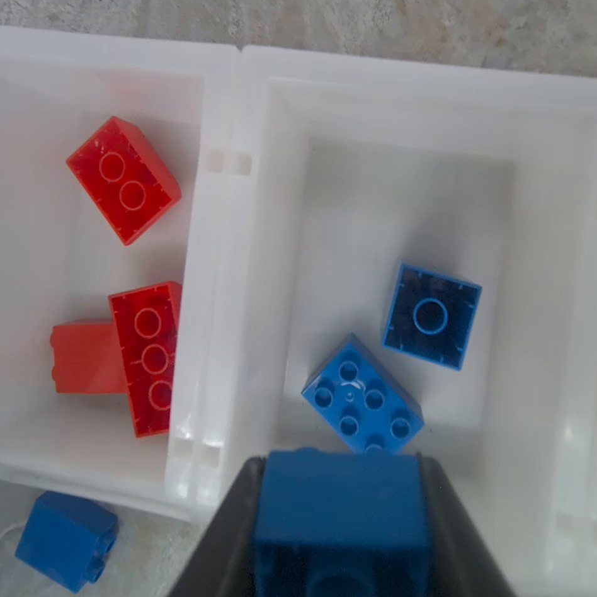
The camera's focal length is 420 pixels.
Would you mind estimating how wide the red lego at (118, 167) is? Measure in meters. 0.036 m.
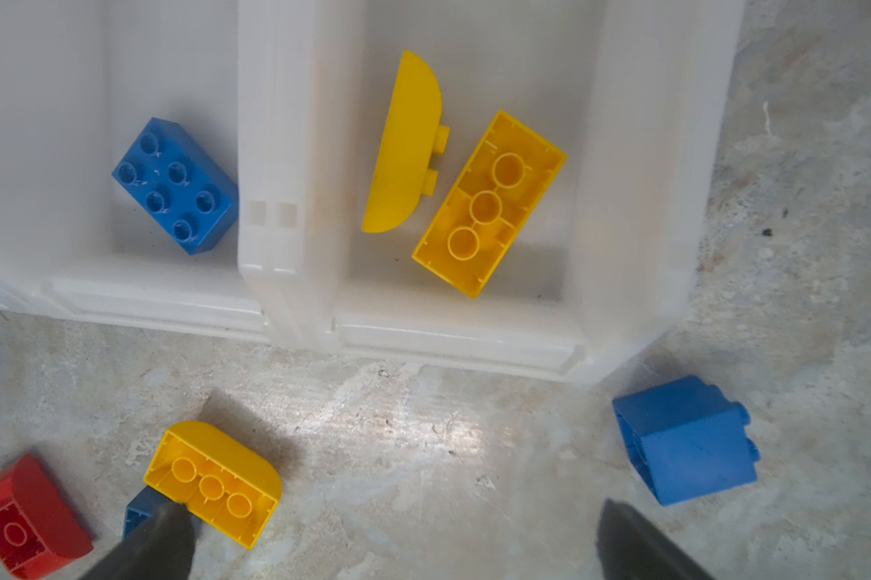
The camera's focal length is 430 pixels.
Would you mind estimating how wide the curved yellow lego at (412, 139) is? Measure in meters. 0.023 m.
